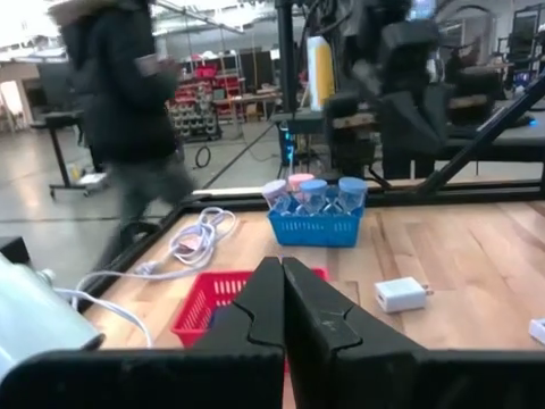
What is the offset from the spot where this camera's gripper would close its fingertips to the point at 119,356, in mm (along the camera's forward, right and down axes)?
(-75, -18, -5)

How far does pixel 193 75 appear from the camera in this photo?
4.998 meters

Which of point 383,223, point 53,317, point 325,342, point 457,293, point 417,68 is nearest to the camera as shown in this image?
point 325,342

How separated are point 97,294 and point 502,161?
93.5cm

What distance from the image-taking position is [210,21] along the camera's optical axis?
482.2cm

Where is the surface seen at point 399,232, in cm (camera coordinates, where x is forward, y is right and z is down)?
(63.0, 21.1, 4.7)

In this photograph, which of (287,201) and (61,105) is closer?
(287,201)

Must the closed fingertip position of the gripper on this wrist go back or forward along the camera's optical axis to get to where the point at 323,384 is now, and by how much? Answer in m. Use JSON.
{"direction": "back", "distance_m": 0.042}

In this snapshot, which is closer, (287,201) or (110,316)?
(110,316)

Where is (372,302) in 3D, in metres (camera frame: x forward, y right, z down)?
(0.453, 0.121, 0.119)

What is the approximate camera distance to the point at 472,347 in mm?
368

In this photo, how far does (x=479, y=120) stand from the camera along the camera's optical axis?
0.430m

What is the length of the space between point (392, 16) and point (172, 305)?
0.441 meters

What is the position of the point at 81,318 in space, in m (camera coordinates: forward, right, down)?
(0.306, -0.166, 0.099)

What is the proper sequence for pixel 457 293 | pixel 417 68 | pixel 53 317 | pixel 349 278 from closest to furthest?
pixel 53 317 → pixel 417 68 → pixel 457 293 → pixel 349 278

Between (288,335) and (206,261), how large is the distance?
1.692 feet

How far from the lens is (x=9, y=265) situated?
294mm

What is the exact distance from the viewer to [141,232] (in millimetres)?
691

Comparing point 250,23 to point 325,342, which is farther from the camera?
point 250,23

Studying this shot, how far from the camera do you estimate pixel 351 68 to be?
1.636 feet

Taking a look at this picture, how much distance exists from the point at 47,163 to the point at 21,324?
5737mm

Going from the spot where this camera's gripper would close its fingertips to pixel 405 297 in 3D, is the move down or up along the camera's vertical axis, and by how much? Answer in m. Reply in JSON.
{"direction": "down", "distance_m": 0.085}

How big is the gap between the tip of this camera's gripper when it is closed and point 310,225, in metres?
0.488

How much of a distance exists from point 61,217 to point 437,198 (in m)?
3.592

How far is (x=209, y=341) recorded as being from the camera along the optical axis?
6.0 centimetres

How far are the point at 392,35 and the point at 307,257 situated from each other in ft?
1.074

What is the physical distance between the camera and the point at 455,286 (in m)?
0.466
